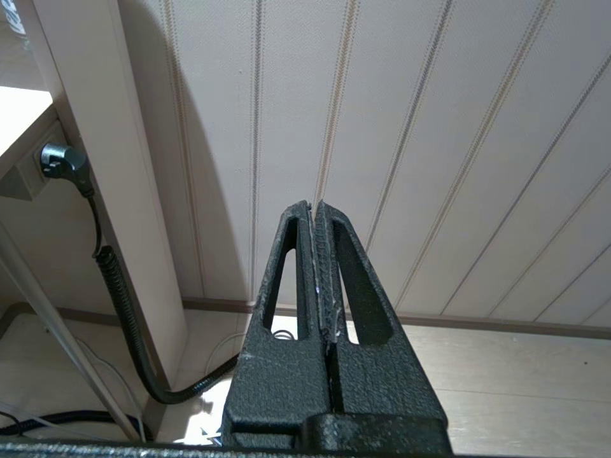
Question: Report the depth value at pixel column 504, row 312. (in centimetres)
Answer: 96.5

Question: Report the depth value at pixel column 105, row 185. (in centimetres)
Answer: 48.7

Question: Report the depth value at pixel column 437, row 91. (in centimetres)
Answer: 60.5

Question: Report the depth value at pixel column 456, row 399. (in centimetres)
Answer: 93.3

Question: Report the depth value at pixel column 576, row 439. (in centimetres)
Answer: 87.9

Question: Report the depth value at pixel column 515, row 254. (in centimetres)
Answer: 82.8

